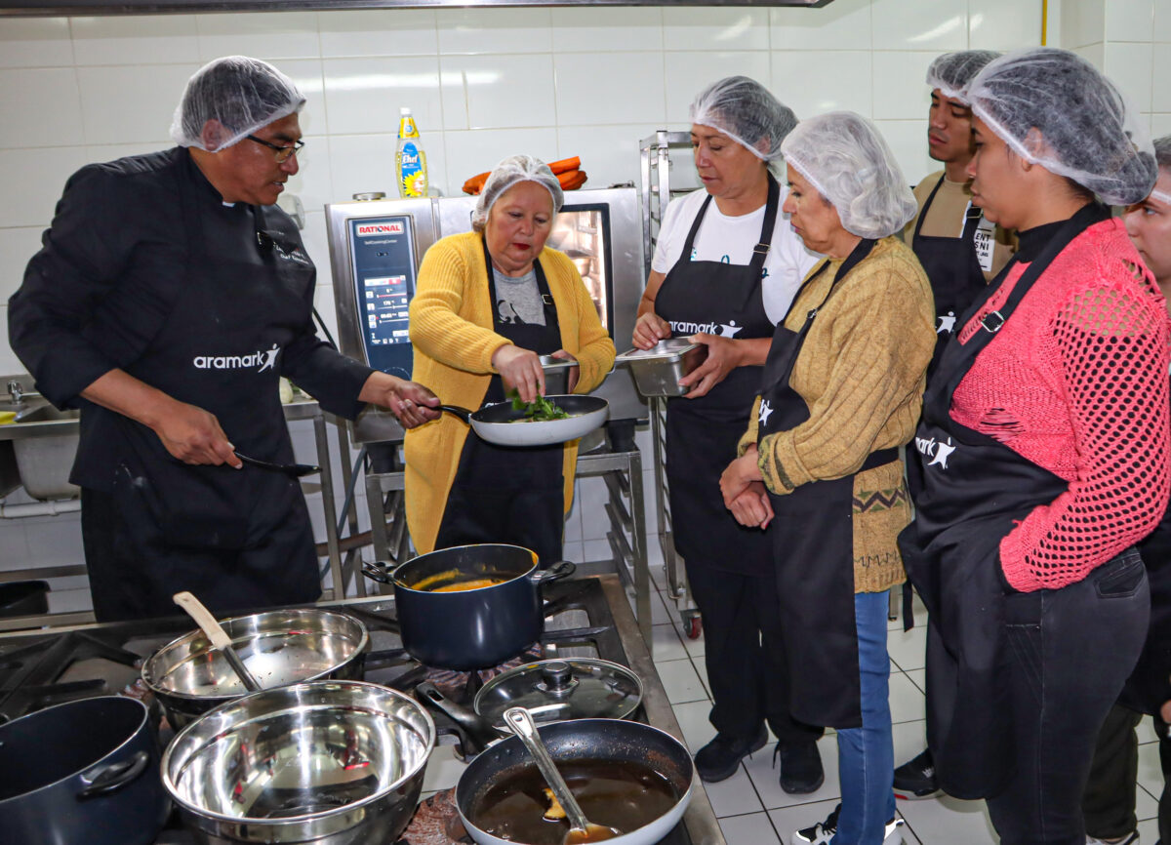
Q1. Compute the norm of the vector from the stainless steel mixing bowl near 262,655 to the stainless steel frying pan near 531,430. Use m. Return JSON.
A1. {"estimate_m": 0.85}

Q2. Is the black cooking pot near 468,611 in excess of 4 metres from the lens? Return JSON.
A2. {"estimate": false}

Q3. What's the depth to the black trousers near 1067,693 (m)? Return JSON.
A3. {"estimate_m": 2.14}

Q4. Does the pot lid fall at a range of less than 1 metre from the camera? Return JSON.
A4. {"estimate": false}

